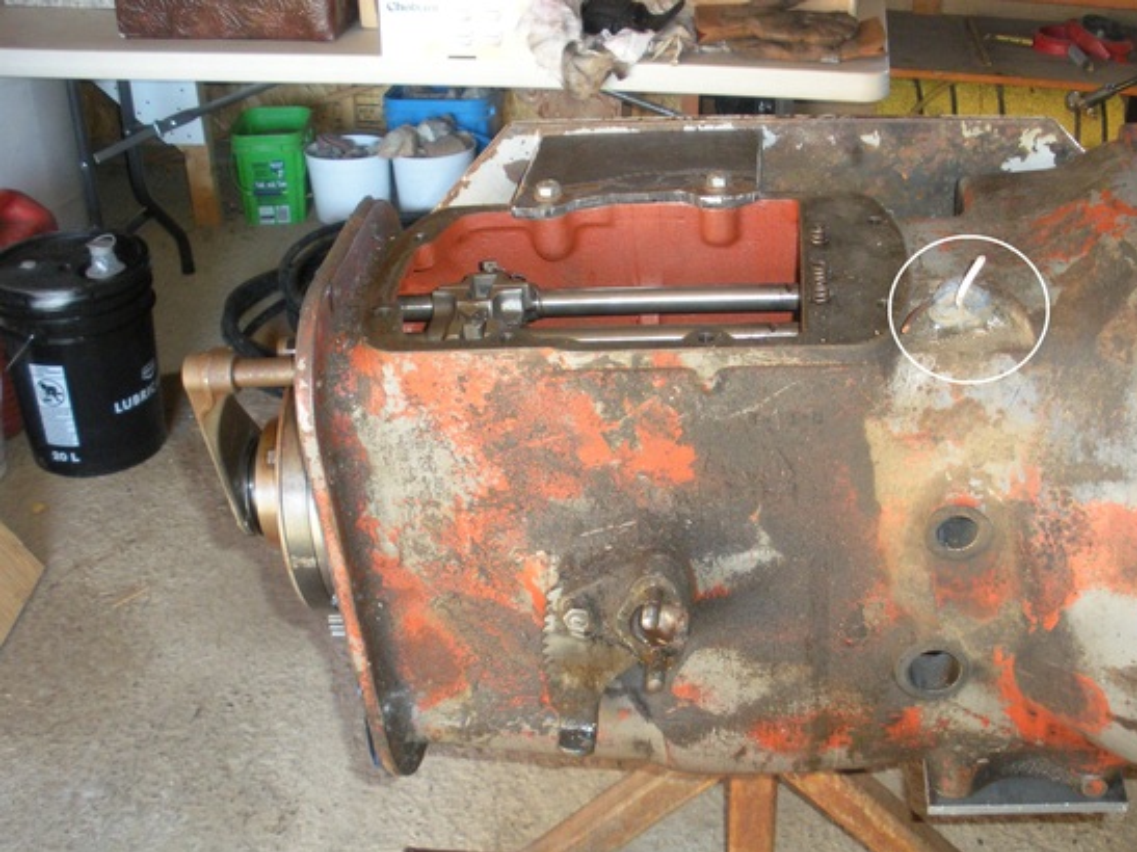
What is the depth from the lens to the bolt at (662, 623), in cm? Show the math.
Opposite edges: (630, 623), (687, 623)
Physical size across the view ~ 4.4 cm
Apparent size = 687 - 630 = 57 px
Focal length ~ 1490 px
Distance from the camera = focal length * physical size / apparent size = 1490 * 4.4 / 57 = 115.0 cm
